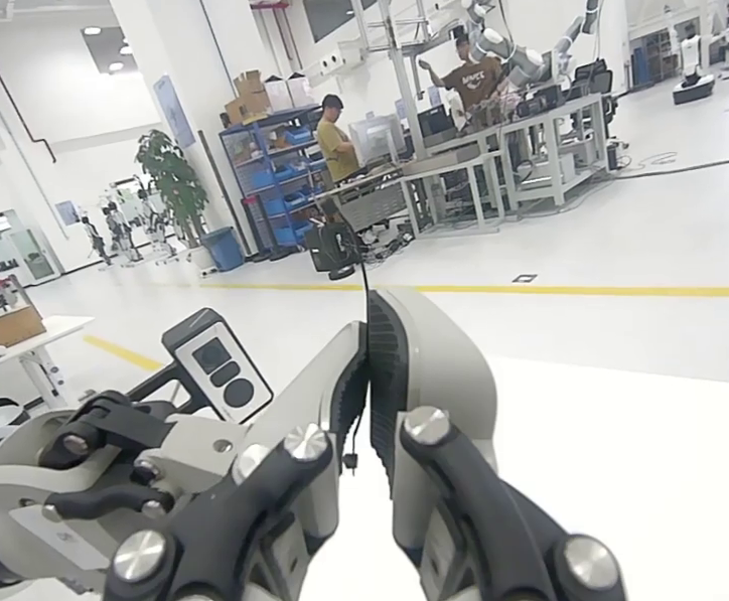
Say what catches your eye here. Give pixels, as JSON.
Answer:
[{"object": "thin black zip tie", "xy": [366, 270]}]

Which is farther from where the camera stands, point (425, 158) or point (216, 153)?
point (216, 153)

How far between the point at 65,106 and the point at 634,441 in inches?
318.02

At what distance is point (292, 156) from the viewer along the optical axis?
5048 millimetres

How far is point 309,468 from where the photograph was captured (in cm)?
8.0

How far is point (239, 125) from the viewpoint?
4890mm

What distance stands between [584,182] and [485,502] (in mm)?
4864

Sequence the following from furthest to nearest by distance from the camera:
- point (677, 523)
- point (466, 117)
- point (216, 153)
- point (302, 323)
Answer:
point (216, 153) → point (466, 117) → point (302, 323) → point (677, 523)

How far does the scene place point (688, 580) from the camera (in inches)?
12.62

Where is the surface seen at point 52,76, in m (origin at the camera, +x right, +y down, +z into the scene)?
(-4.356, -3.115, 6.403)

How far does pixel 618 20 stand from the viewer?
5620 millimetres

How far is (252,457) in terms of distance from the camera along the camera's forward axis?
0.082 m

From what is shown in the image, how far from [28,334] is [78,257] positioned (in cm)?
469.1

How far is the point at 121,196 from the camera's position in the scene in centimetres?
650.2

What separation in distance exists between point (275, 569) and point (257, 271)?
5.236 meters

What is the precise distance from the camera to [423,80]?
4.577 metres

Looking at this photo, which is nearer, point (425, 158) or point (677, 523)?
point (677, 523)

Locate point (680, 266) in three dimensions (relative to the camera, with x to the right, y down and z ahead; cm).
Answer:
(162.4, -16.9, 231.0)
